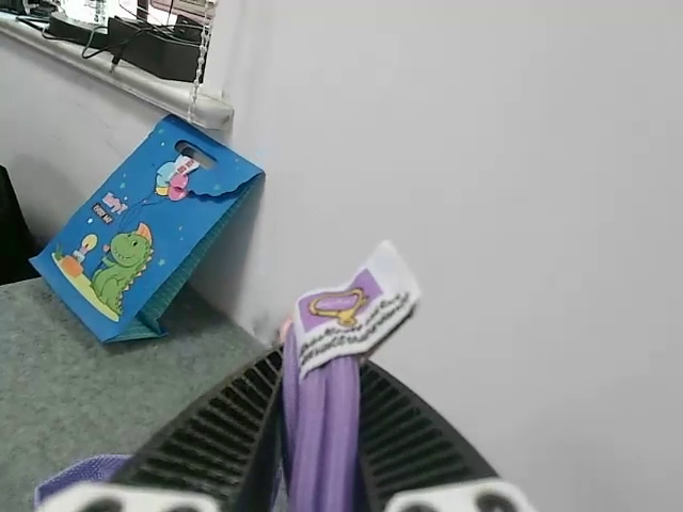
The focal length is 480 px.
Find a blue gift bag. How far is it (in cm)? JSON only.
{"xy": [131, 245], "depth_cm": 57.7}
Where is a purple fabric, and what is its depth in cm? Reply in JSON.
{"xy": [314, 424], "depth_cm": 8.9}
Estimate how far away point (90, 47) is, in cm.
70.3
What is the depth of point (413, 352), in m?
0.49
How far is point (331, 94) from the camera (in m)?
0.50
